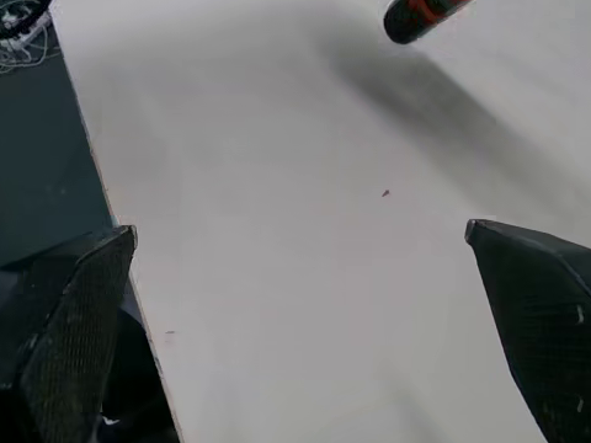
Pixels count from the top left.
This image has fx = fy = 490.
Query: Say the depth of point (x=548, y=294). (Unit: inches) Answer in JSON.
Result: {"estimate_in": 3.1}
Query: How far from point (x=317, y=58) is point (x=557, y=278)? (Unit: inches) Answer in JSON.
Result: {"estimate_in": 12.5}
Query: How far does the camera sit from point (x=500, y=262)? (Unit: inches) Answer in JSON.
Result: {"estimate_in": 3.7}
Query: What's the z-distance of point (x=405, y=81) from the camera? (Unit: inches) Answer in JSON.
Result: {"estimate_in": 14.0}
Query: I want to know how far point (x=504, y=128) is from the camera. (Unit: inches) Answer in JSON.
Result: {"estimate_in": 13.2}
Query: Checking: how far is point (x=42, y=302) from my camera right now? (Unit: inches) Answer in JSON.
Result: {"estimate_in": 2.5}
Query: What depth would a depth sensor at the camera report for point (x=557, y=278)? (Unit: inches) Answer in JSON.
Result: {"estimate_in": 3.1}
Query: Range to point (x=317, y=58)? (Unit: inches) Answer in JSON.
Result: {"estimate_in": 14.4}
